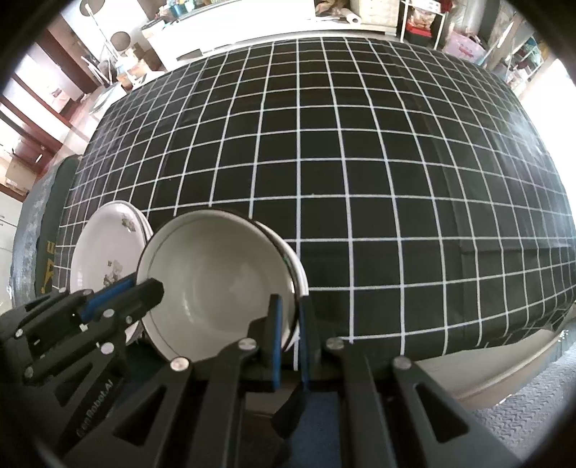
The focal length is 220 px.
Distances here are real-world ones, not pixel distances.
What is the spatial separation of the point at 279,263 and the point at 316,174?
5.40 inches

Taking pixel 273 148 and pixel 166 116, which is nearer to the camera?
pixel 273 148

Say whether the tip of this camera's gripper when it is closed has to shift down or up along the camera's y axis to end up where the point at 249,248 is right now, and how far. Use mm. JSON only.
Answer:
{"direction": "up", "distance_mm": 33}

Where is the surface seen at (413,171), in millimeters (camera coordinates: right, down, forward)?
(148, -86, 222)

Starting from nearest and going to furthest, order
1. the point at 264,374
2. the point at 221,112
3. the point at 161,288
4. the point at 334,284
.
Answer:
1. the point at 264,374
2. the point at 161,288
3. the point at 334,284
4. the point at 221,112

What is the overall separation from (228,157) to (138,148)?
0.210 m

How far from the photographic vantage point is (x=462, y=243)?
0.193 m

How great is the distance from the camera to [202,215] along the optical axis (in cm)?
14.4

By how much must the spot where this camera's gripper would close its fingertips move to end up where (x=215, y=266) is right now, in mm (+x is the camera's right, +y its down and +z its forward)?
(-56, -20, 27)

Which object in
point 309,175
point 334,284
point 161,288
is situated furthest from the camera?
point 309,175

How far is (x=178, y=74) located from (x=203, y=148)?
1.033 feet

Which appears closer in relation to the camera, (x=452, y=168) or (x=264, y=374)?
(x=264, y=374)

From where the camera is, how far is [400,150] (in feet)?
0.756

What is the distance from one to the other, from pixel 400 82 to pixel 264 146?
10.35 inches

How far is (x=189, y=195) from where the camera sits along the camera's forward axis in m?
0.255

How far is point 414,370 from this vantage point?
0.061m

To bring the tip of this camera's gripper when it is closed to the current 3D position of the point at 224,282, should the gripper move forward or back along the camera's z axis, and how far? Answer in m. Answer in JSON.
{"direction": "forward", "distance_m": 0.026}

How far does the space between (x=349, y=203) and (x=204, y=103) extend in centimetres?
29.7

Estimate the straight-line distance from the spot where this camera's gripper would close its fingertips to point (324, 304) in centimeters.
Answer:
8.3

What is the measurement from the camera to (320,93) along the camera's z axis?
0.270m

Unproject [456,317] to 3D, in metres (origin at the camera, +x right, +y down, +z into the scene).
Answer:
(0.180, 0.079, 0.176)

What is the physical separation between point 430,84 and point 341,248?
35.5cm

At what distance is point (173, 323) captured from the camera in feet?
0.462

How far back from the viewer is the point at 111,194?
288 millimetres

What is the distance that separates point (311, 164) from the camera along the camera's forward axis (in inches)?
9.48

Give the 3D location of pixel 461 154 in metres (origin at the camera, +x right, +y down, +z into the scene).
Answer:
(0.240, -0.123, 0.217)
